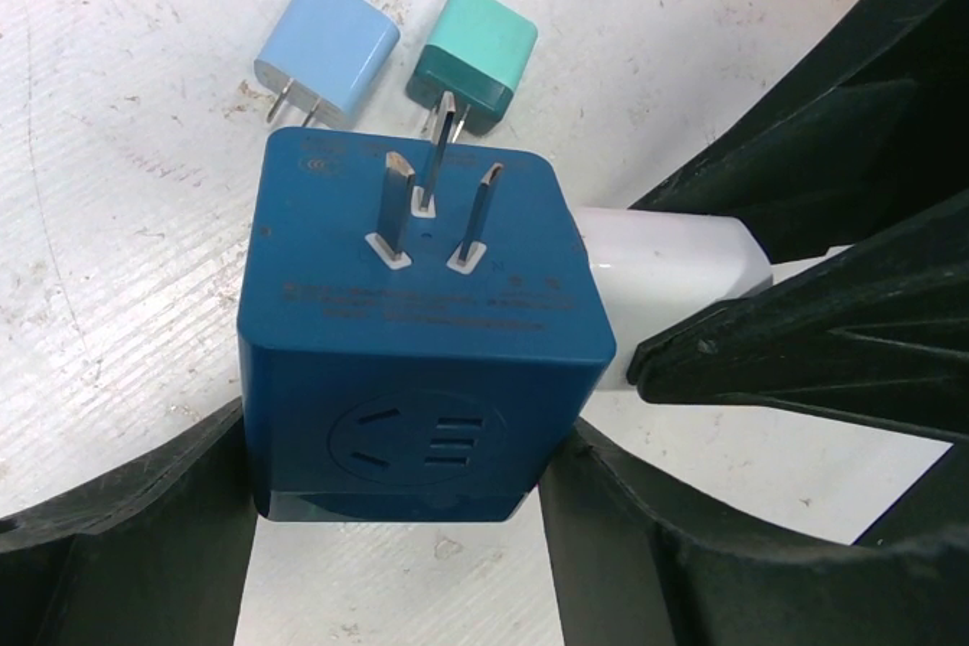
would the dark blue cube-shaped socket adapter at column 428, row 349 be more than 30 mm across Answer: yes
